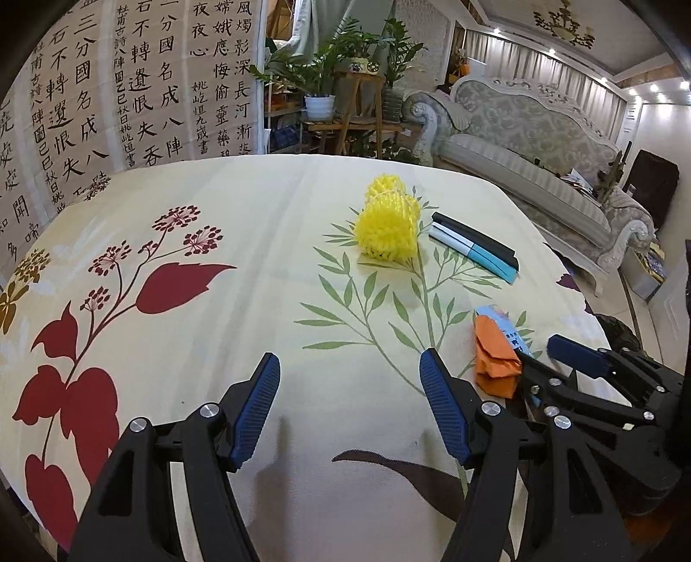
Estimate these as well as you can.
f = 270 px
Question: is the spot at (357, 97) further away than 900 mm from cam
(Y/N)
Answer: Y

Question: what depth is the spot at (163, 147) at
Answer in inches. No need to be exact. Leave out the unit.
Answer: 26

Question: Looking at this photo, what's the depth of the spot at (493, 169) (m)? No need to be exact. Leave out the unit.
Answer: 1.29

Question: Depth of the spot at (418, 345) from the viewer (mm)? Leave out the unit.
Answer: 159

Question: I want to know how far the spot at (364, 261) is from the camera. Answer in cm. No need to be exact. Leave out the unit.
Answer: 21

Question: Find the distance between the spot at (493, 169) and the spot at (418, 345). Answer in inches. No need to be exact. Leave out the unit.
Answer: 63

